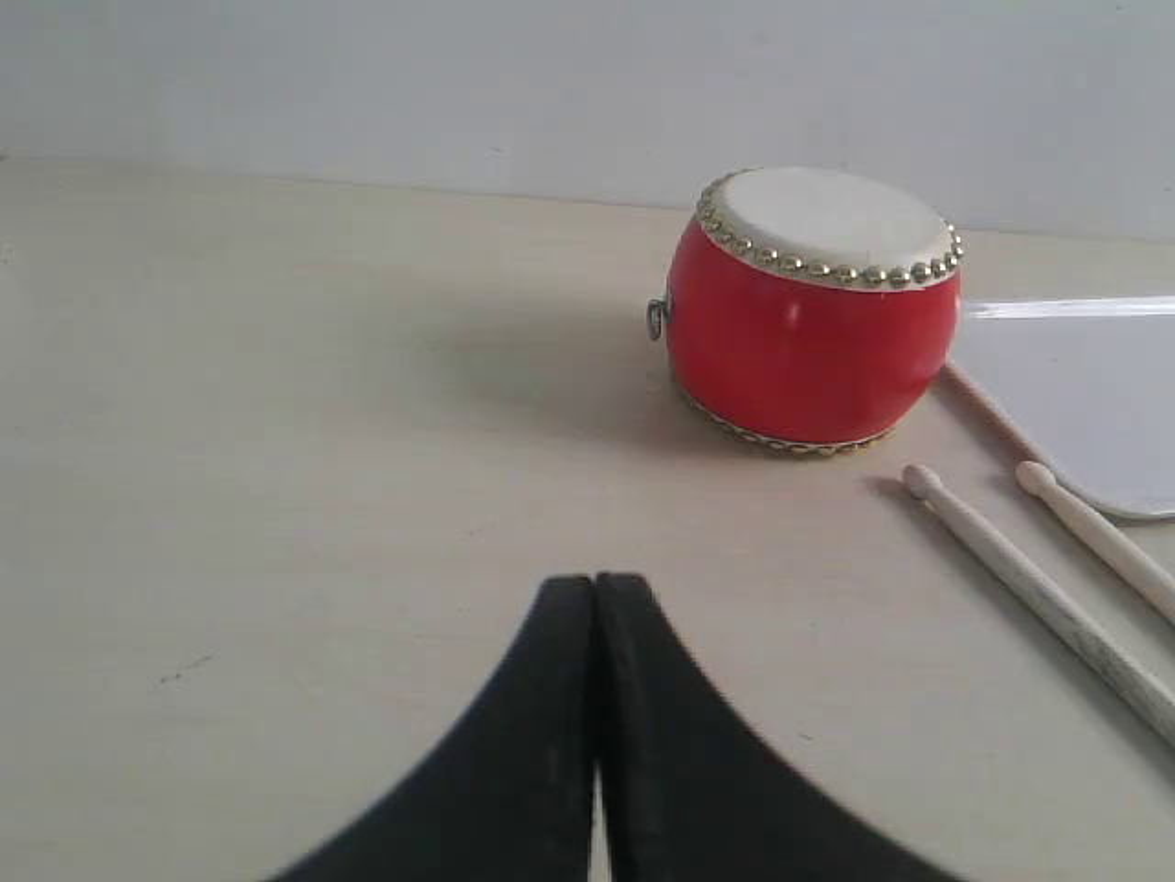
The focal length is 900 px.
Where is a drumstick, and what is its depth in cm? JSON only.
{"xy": [1038, 592], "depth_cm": 37.3}
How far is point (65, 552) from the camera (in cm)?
34.5
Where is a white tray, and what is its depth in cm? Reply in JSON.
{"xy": [1074, 375], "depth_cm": 52.0}
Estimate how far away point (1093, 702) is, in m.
0.332
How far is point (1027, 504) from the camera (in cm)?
42.3
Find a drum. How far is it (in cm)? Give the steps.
Location: (805, 316)
Endpoints: (677, 244), (937, 370)
Apparent size = sqrt((937 - 677)**2 + (370 - 244)**2) = 289 px
Physical size ~ 13.4 cm
Distance from the camera = focal length * physical size / apparent size = 900 * 13.4 / 289 = 41.7 cm
